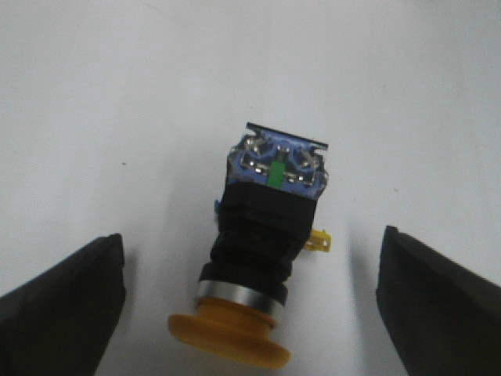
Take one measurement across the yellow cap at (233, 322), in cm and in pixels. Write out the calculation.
True span ≈ 1.6 cm
Endpoints: (223, 355), (239, 305)
Span in the image = √((239 − 223)² + (355 − 305)²) = 52 px
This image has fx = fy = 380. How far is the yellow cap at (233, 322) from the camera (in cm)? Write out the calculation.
Distance from the camera = focal length × true span / span in the image = 380 × 1.6 / 52 = 11.7 cm
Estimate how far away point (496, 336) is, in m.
0.07
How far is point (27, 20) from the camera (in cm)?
20.3
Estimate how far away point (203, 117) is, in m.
0.18
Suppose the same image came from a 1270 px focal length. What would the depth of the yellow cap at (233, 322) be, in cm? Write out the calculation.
Distance from the camera = focal length × true span / span in the image = 1270 × 1.6 / 52 = 39.1 cm
